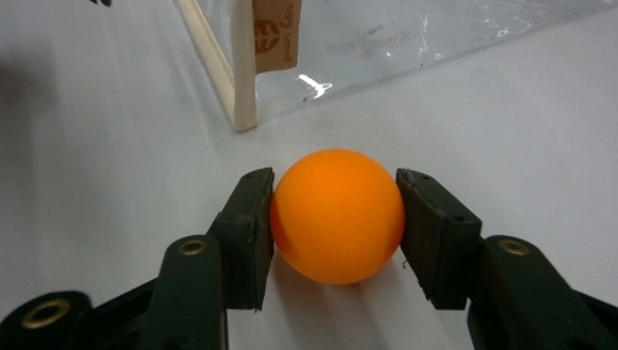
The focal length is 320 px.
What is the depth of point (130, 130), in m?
0.14
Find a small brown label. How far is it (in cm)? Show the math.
Position in the image: (271, 40)
Edge pixels: (254, 36), (298, 36)
Span in pixels = 298 - 254 = 44 px
Actual span ≈ 1.6 cm
Distance = focal length * actual span / span in pixels = 320 * 1.6 / 44 = 11.6 cm
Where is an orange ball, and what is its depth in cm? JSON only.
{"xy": [337, 219], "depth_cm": 6.9}
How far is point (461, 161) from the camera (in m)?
0.14
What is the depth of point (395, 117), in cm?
14.5
